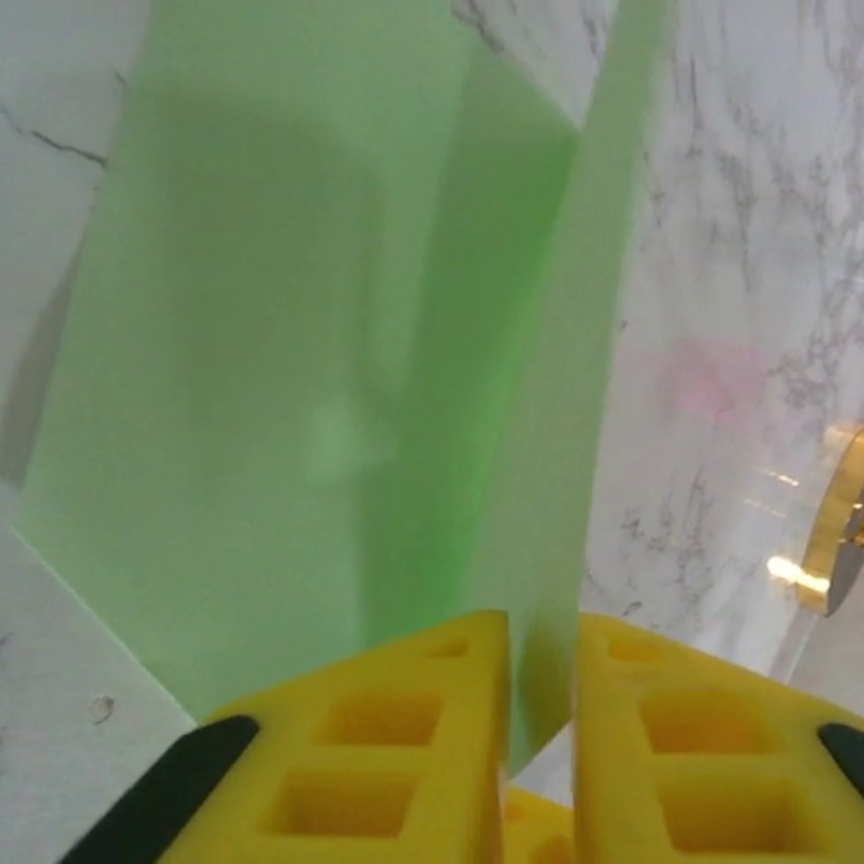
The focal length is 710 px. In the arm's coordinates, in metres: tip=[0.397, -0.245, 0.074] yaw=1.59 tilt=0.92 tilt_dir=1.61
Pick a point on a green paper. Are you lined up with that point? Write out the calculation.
Green paper: at (324, 252)
Where the gripper would land if it went straight down: (271, 489)
Offset right in the picture ~ 0.019 m
Offset up in the picture ~ 0.040 m
Picture right, in the arm's axes = (cos(yaw), sin(yaw)) = (cos(1.59), sin(1.59)) = (-0.019, 1.000)
Picture up, in the arm's axes = (-sin(yaw), cos(yaw)) = (-1.000, -0.019)
Move = offset right * picture right + offset up * picture up = 0.019 * (-0.019, 1.000) + 0.040 * (-1.000, -0.019) = (-0.040, 0.018) m
Target = tip + move = (0.397, -0.245) + (-0.040, 0.018) = (0.357, -0.227) m
Length of the move = sqrt((-0.040)**2 + 0.018**2) = 0.044 m
Lined up (within 0.02 m)? 0.044 >= 0.02, so no
